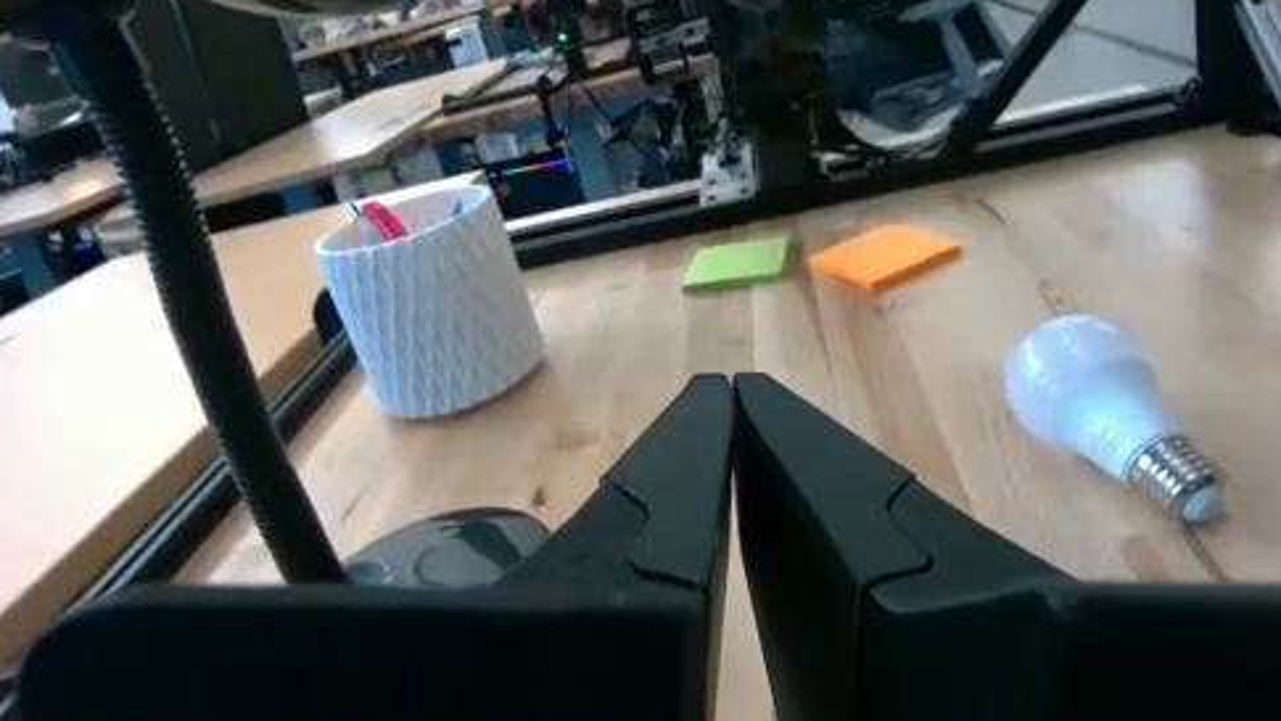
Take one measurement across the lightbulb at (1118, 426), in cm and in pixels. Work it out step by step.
True size: about 4.4 cm
Edge pixels: (1098, 465), (1151, 368)
Size in pixels = sqrt((1151 - 1098)^2 + (465 - 368)^2) = 111 px
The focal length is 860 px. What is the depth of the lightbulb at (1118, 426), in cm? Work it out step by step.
Depth = focal length * true size / size in pixels = 860 * 4.4 / 111 = 34.1 cm
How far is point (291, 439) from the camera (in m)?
0.569
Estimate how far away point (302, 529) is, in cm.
30.5
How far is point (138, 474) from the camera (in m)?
0.623
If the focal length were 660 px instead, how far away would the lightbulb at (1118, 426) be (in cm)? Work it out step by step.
Depth = focal length * true size / size in pixels = 660 * 4.4 / 111 = 26.2 cm
